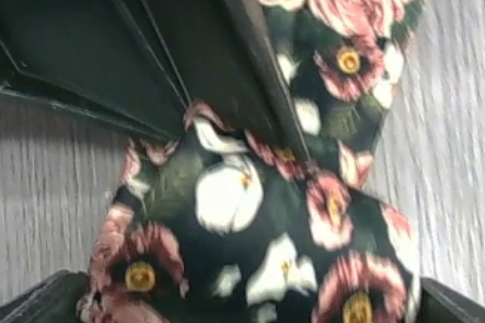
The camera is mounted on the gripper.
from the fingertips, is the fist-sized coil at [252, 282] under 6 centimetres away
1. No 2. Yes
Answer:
2
